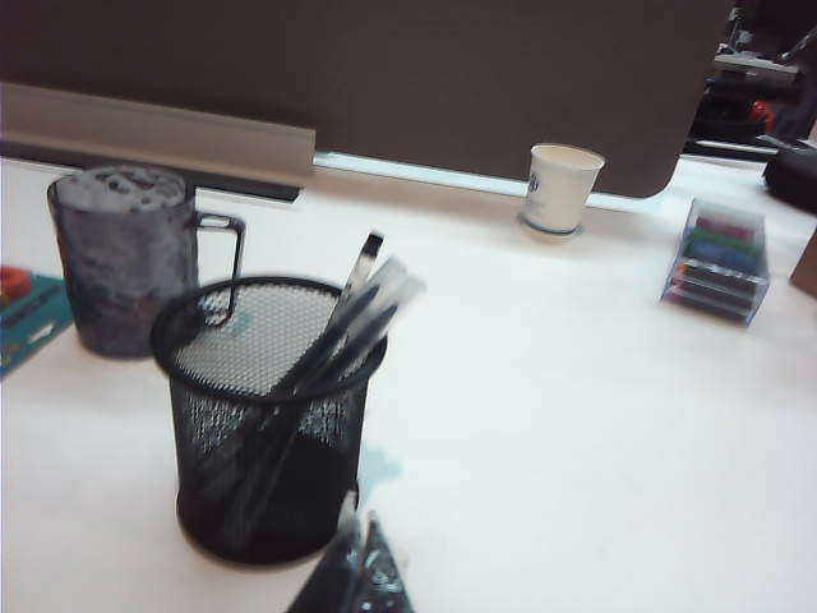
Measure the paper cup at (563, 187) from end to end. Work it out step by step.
Actual size ≈ 9.4 cm
Opposite edges: (557, 232), (569, 146)
Apparent size = √((569 - 557)² + (232 - 146)²) = 87 px
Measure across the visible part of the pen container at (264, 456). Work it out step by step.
Actual size ≈ 12.3 cm
Opposite edges: (258, 277), (301, 556)
Apparent size = √((301 - 258)² + (556 - 277)²) = 282 px
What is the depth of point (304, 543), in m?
0.250
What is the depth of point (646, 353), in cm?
44.2
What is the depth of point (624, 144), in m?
0.673
